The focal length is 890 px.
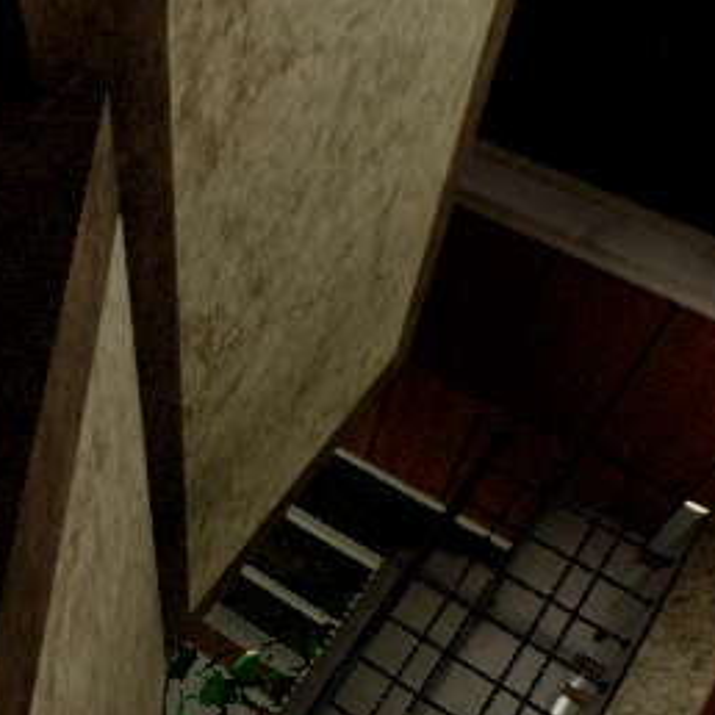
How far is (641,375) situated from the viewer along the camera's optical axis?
4.10 metres

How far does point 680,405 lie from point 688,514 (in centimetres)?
64

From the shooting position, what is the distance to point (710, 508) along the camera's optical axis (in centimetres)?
434

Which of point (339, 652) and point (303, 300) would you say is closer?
point (303, 300)

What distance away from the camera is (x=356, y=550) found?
6.51 m

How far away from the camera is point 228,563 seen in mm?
3582

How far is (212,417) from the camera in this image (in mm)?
2614

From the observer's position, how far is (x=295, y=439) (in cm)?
357

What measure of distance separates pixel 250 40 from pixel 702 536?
320 centimetres

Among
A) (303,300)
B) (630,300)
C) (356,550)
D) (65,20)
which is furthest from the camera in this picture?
(356,550)

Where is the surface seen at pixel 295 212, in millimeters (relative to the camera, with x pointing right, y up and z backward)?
(-185, 359, -2477)

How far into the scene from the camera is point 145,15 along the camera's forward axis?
152cm

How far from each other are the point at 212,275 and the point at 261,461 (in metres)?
1.26

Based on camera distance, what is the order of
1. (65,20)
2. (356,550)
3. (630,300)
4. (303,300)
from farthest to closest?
(356,550)
(630,300)
(303,300)
(65,20)

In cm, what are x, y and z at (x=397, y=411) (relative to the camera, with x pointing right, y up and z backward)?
(19, -33, -506)

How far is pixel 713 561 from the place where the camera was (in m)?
4.11

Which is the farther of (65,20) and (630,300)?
(630,300)

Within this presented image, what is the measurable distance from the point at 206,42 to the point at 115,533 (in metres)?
0.92

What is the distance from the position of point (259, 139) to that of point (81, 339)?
3.12 ft

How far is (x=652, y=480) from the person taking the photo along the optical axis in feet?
14.6

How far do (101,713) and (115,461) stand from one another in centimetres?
50

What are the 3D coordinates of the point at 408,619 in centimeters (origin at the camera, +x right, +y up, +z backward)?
(23, -123, -409)
